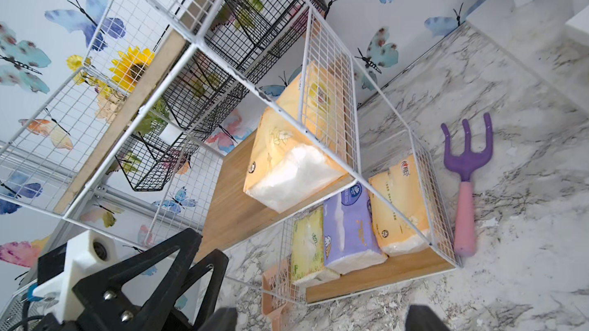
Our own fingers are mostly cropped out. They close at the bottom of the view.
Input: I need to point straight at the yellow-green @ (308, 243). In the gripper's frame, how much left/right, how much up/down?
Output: left: 0.5 in / down: 10.5 in
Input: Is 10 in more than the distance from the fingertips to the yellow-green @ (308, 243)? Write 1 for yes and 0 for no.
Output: 0
